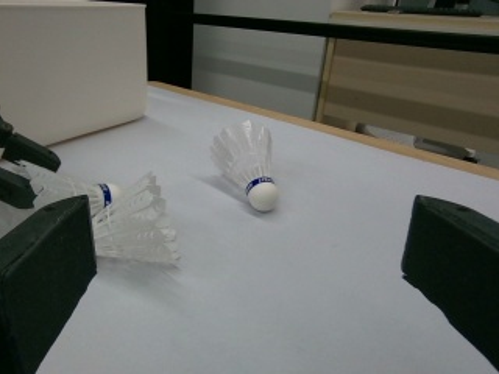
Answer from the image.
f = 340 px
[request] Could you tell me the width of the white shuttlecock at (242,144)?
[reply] 4.4 centimetres
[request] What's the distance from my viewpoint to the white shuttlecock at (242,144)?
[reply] 30.2 centimetres
